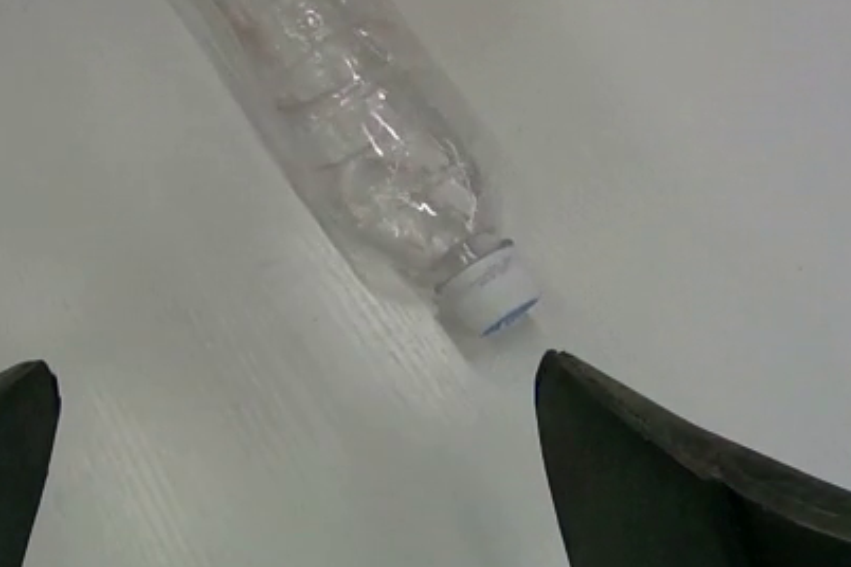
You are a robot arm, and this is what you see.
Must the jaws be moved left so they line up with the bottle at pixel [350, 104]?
No
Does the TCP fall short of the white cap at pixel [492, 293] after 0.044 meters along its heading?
Yes
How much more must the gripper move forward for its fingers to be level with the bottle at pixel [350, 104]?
0.189 meters
